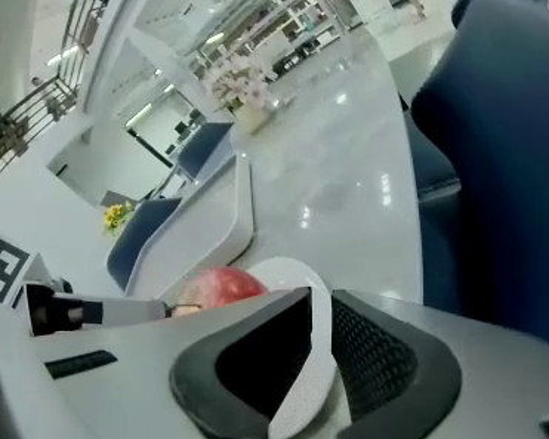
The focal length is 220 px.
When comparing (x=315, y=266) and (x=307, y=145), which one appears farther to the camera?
(x=307, y=145)

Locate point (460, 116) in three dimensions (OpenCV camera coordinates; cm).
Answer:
(21.2, -11.5, 18.2)

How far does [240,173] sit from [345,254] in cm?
25.4

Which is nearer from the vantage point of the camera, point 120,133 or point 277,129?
point 277,129

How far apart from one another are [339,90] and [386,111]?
0.174 m

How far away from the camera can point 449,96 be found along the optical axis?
192 millimetres

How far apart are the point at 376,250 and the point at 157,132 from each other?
707.4cm

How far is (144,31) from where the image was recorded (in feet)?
7.295

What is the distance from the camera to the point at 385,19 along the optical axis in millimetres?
3119

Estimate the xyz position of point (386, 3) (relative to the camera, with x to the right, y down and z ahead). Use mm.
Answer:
(2088, -4336, 2827)

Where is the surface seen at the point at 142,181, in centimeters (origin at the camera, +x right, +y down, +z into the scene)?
(-324.2, -84.0, 520.8)

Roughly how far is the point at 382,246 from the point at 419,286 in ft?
0.138

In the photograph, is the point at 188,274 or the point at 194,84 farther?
the point at 194,84

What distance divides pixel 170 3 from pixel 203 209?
416.9cm

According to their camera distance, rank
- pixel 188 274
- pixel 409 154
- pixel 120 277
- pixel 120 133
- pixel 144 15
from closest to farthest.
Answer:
pixel 409 154
pixel 188 274
pixel 120 277
pixel 144 15
pixel 120 133

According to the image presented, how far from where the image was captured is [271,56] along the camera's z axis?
2211mm

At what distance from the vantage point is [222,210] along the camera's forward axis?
0.380 metres

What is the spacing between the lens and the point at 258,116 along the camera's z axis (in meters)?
0.566

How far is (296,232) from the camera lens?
9.39 inches

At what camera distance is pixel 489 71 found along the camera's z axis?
113 millimetres

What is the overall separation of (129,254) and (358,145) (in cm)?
72.3

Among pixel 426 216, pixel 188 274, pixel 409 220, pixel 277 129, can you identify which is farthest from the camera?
pixel 277 129

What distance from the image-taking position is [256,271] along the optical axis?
231mm
